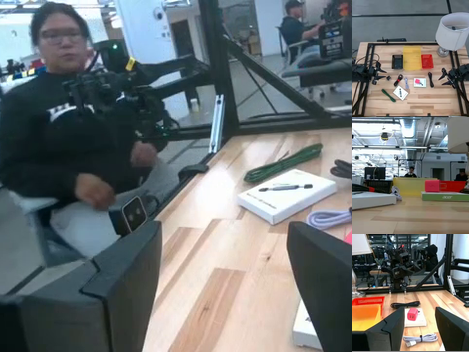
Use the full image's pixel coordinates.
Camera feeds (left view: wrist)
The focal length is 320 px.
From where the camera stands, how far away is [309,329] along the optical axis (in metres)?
0.241

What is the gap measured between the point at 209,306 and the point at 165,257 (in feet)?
0.355

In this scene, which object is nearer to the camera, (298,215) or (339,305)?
(339,305)

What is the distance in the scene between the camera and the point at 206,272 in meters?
0.360

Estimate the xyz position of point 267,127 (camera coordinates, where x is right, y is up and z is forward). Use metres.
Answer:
(0.221, 0.117, 0.754)

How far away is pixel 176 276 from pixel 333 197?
24.7 centimetres

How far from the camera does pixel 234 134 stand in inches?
31.22

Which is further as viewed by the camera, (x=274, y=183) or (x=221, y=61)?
(x=221, y=61)

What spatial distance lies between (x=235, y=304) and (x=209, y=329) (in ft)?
0.119

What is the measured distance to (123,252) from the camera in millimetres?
79

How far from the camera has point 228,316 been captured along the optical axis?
29.5cm

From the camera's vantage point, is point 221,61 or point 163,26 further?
point 163,26

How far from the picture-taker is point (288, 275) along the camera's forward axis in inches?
12.69

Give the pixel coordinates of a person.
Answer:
(77,147)

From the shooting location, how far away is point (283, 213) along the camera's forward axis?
1.337 ft

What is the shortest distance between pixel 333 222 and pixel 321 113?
406 mm

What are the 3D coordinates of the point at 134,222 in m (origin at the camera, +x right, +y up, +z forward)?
(-0.060, -0.068, 0.467)

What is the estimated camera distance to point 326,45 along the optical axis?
1.711ft
